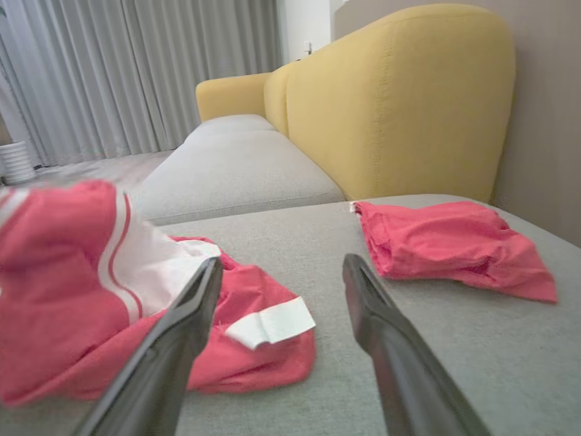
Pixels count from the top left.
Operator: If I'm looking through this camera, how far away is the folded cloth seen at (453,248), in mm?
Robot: About 270 mm.
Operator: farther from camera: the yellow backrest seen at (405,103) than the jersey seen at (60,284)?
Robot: Yep.
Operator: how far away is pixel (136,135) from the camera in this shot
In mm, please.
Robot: About 3500 mm.
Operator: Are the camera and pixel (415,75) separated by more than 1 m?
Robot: Nope.
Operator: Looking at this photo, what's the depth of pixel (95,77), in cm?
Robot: About 322.6 cm.
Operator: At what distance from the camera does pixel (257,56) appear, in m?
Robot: About 3.432 m.
